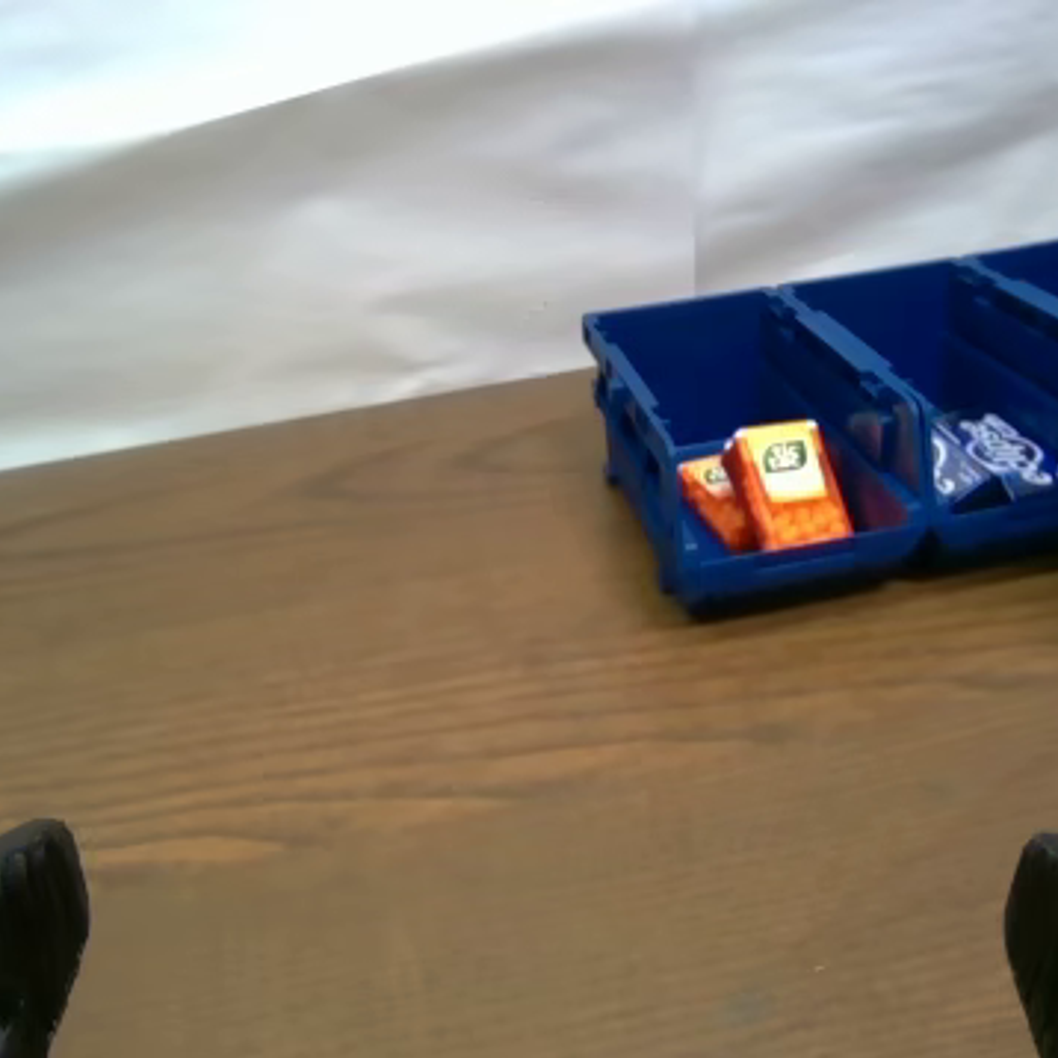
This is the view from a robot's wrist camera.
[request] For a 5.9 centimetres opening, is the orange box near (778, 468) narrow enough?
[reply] Yes
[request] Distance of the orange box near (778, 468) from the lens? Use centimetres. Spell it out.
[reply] Thirty-nine centimetres
